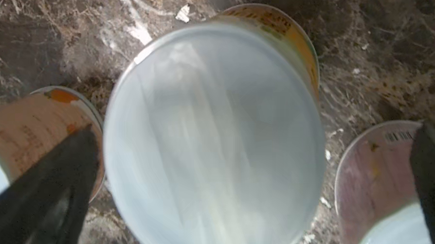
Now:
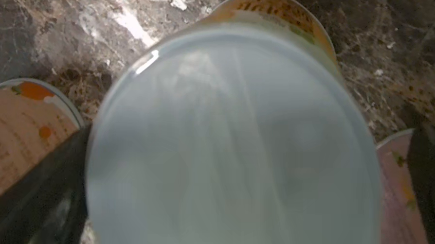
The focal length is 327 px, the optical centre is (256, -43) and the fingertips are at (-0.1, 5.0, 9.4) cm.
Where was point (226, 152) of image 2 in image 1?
[205, 117]
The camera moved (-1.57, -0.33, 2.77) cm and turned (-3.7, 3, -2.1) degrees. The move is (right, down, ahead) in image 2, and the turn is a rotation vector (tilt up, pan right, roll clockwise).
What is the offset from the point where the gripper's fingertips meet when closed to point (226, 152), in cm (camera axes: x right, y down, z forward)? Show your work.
In image 1: (205, 117)
Lens distortion: small
Without the rotation = (205, 117) rotated by (3.7, -3, 2.1) degrees = (184, 91)
Parallax in y = 91 - 152 = -61 px
Pixels from centre = 91 - (-43) = 134 px
Depth = (focal length * move down - pixels from centre * move ahead) / parallax = (327 * (-0.33) - 134 * 2.77) / (-61) = (-107.91 - 371.18) / (-61) = -479.09 / (-61) = 7.9 cm
Right of the camera ~ -0.7 cm
Down from the camera ~ 4.4 cm
Offset = (right, down, depth) - fingertips = (-0.7, 4.4, 7.9) - (-0.1, 5.0, 9.4) = (-0.6, -0.6, -1.5) cm
Between the fingers? maybe
